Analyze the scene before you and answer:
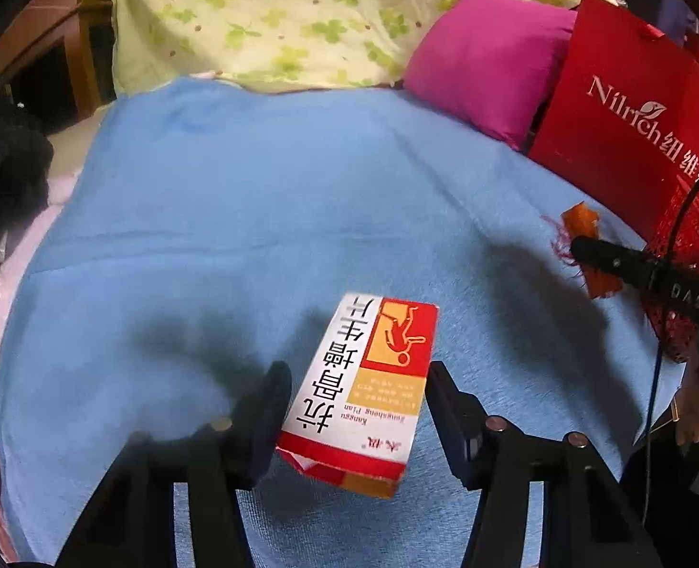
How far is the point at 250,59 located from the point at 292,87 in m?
0.157

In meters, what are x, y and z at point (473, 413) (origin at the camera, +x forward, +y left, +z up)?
(0.080, -0.039, -0.041)

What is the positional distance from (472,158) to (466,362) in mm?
292

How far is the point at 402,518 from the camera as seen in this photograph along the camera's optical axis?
0.373ft

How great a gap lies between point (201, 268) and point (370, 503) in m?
0.203

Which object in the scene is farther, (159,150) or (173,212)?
(159,150)

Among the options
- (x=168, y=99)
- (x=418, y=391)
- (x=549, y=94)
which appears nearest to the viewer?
(x=418, y=391)

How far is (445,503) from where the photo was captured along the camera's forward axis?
118 millimetres

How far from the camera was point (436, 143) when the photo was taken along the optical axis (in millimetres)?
361

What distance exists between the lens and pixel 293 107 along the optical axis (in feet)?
1.547

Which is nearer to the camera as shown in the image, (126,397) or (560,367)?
(126,397)

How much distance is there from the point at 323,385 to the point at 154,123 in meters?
0.558

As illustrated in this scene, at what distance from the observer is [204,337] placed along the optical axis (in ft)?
0.571

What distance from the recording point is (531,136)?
38.7 cm

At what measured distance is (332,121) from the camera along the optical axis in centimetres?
40.6

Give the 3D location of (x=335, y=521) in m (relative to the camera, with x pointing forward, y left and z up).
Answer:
(0.112, 0.008, -0.120)

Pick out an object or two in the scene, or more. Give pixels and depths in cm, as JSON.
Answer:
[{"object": "magenta pillow", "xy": [484, 60], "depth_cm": 35.8}, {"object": "blue blanket", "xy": [260, 213], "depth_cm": 25.5}]

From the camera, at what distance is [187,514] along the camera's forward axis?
106 mm
